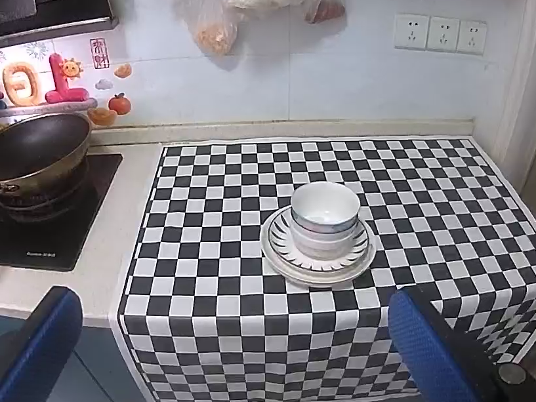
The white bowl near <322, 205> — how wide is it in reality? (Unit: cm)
11.3
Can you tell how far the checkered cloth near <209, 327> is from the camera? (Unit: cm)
60.7
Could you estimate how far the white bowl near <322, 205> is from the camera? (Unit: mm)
650
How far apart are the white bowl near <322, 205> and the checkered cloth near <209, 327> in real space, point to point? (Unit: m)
0.270
